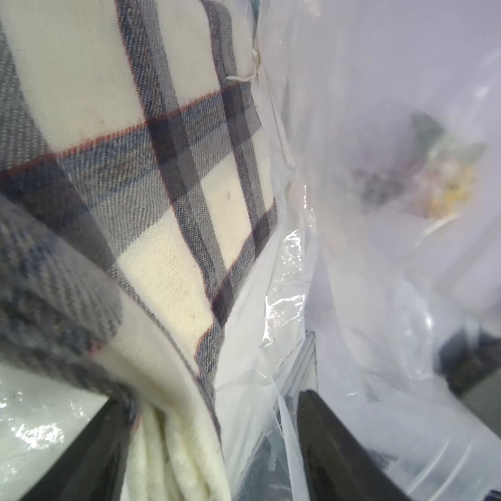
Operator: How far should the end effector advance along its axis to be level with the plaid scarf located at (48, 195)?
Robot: 5.0 centimeters from the fingertips.
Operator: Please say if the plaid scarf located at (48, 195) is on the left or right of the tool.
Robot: From what I can see, left.
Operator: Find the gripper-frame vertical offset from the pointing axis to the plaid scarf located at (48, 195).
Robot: The gripper should go 5.3 centimeters up.
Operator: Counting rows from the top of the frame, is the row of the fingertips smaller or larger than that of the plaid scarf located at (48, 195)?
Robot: The row number is larger for the fingertips.
